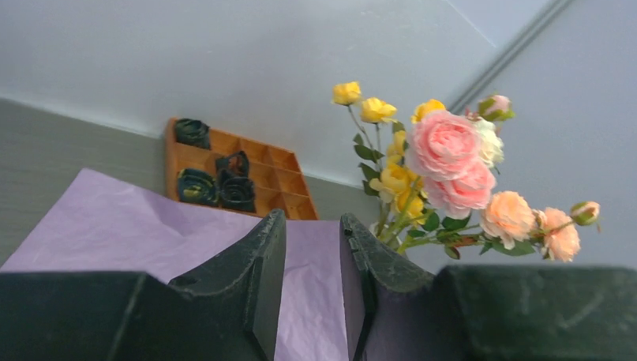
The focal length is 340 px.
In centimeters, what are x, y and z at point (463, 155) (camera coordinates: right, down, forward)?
(15.3, -2.7, 35.9)

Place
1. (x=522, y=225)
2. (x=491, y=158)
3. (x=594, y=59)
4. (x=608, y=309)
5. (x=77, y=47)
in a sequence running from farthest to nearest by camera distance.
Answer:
(x=594, y=59)
(x=77, y=47)
(x=522, y=225)
(x=491, y=158)
(x=608, y=309)

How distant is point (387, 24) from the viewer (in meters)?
0.777

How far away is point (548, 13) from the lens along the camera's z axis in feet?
2.867

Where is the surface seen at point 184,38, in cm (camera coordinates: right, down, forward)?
(-26.0, -27.6, 65.6)

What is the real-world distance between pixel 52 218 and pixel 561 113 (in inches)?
42.32

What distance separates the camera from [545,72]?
2.864 feet

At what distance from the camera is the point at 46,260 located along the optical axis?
475 mm

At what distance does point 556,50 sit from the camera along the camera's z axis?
2.840ft

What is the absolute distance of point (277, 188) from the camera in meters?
0.855

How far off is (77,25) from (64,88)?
0.134 metres

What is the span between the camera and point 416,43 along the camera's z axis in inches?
33.10

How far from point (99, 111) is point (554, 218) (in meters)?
0.834

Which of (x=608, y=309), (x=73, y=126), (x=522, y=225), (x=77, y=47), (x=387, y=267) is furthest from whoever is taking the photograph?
(x=73, y=126)

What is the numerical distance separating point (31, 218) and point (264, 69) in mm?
504

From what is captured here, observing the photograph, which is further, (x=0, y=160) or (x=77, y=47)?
(x=77, y=47)

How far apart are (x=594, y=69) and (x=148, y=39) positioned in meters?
0.982

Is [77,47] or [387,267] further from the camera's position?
[77,47]

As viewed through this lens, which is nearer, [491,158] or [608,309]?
[608,309]

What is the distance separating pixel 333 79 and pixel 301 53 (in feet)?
0.373

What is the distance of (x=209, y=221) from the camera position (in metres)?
0.643

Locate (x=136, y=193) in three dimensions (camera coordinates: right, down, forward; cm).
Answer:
(-33.8, 2.5, 62.7)

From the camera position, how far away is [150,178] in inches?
26.88
